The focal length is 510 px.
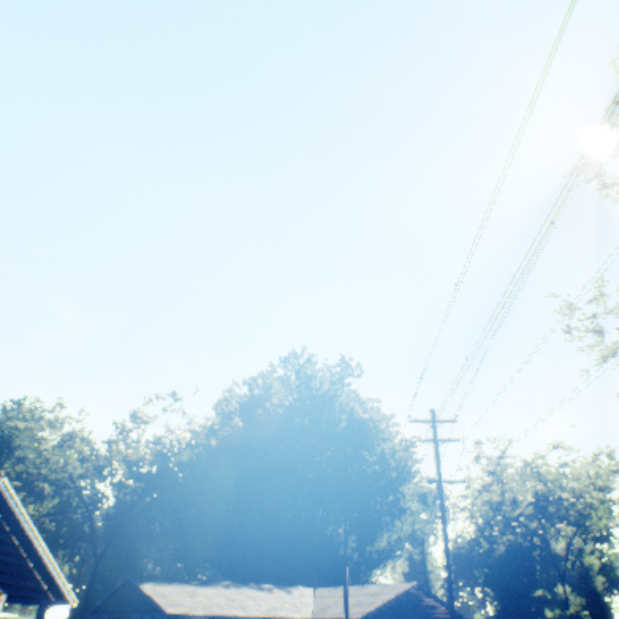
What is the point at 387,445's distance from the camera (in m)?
56.8

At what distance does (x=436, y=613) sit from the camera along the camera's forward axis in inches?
1314

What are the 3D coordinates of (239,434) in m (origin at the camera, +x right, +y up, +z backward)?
(-8.99, -16.85, -65.19)

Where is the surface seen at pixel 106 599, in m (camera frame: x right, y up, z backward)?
(-13.60, -19.76, -33.09)

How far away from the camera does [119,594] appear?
32426 mm

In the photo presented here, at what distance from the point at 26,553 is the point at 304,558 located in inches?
1486

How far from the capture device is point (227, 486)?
162 feet

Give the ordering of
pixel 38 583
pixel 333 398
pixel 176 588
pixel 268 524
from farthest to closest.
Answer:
pixel 333 398 → pixel 268 524 → pixel 176 588 → pixel 38 583

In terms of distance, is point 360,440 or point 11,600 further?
point 360,440

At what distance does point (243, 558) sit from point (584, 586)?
50.1 meters

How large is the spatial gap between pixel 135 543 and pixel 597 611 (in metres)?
62.0

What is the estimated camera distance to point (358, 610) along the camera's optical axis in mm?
29880

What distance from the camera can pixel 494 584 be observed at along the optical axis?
5325 centimetres

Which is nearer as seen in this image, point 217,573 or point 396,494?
point 396,494

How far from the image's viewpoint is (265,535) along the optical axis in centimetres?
4419

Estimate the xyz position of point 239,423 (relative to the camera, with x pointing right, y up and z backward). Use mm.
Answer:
(-9351, -16036, -67954)

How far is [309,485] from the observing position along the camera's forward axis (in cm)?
4757

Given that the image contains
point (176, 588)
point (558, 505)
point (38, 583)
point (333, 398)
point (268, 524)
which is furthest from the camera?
point (333, 398)

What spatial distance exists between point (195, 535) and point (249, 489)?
25.3 ft

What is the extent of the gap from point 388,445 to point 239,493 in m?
19.8

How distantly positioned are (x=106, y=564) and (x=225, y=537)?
33.1 metres

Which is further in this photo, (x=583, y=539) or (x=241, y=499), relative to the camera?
(x=583, y=539)

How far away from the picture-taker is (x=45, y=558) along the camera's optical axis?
13308mm
